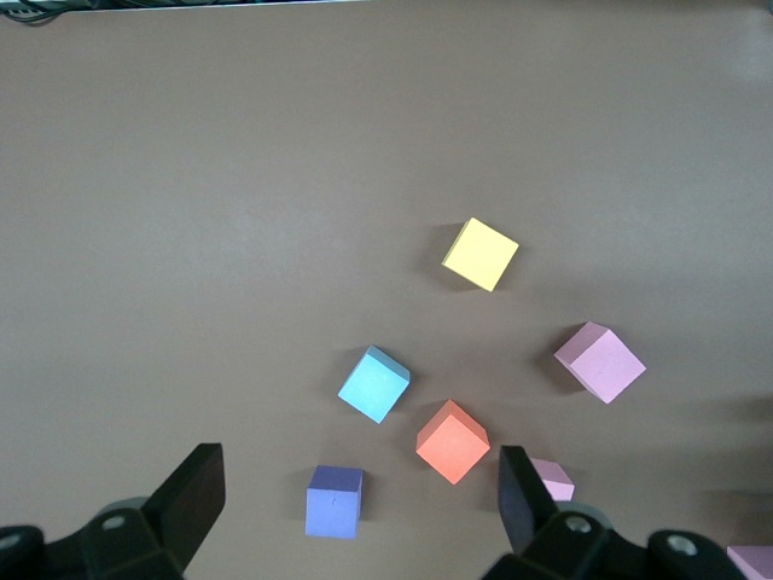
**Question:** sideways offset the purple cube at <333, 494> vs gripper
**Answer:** Left 5.7 cm

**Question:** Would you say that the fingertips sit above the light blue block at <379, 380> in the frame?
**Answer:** No

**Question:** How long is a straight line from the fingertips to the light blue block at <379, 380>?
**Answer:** Around 37.5 cm

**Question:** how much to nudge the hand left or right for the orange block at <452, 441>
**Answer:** Right 8.1 cm

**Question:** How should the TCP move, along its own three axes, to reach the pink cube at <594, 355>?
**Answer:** Right 23.9 cm, down 3.7 cm and forward 35.7 cm

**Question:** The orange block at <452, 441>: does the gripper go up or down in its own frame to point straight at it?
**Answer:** Down

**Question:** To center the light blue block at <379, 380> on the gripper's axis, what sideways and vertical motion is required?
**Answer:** Left 0.2 cm and down 6.8 cm

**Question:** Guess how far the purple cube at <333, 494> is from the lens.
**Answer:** Around 55.2 cm

